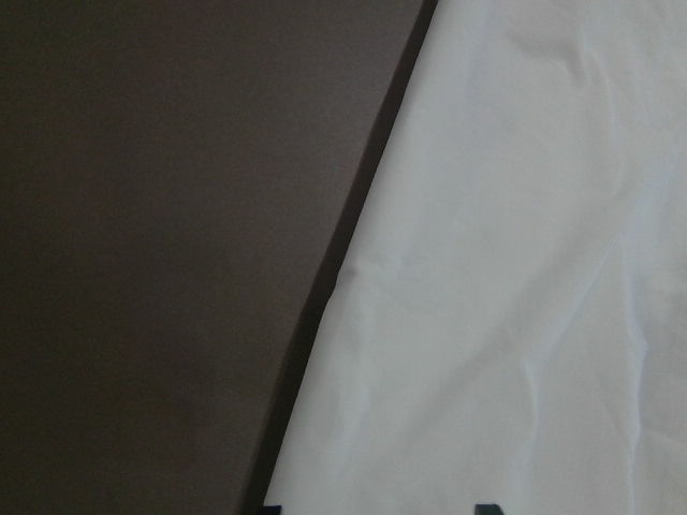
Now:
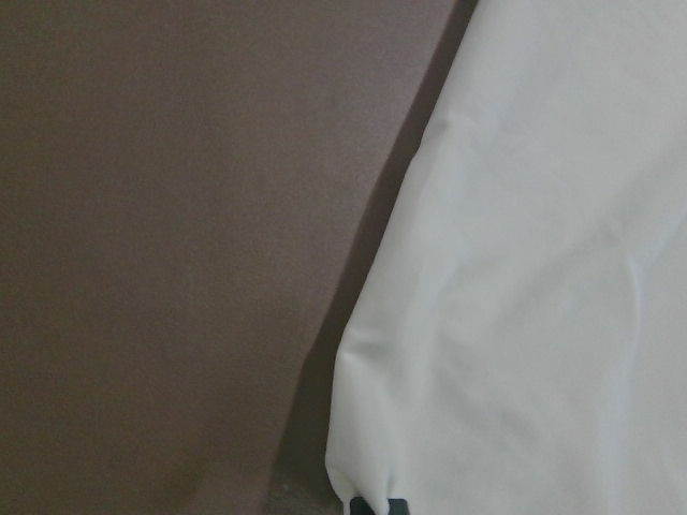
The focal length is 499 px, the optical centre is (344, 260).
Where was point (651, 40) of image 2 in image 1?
[536, 160]
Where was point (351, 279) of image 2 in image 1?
[278, 419]
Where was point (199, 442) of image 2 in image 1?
out of view
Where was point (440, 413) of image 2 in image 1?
out of view
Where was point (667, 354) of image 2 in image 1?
[563, 435]
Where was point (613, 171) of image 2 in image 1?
[507, 282]
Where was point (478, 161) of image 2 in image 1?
[385, 297]
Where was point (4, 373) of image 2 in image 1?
out of view
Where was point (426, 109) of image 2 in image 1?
[338, 260]
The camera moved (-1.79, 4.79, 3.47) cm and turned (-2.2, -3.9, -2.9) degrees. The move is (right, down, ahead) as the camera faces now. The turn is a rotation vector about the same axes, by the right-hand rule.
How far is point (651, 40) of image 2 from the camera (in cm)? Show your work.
In image 1: (536, 160)
Lens distortion: small
Corrected for the turn = (536, 160) rotated by (2.2, 3.9, 2.9) degrees = (583, 148)
Shift in y = 148 − 40 = 108 px
Pixels from centre = 148 − 260 = -112 px
Depth = (focal length × move down − pixels from centre × move ahead) ÷ shift = (499 × 4.79 − (-112) × 3.47) ÷ 108 = (2390.21 − (-388.64)) ÷ 108 = 2778.85 ÷ 108 = 25.7 cm
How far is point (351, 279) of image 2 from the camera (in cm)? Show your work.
In image 1: (278, 419)
Lens distortion: small
Corrected for the turn = (278, 419) rotated by (2.2, 3.9, 2.9) degrees = (306, 394)
Shift in y = 394 − 279 = 115 px
Pixels from centre = 394 − 260 = 134 px
Depth = (focal length × move down − pixels from centre × move ahead) ÷ shift = (499 × 4.79 − 134 × 3.47) ÷ 115 = (2390.21 − 464.98) ÷ 115 = 1925.23 ÷ 115 = 16.7 cm
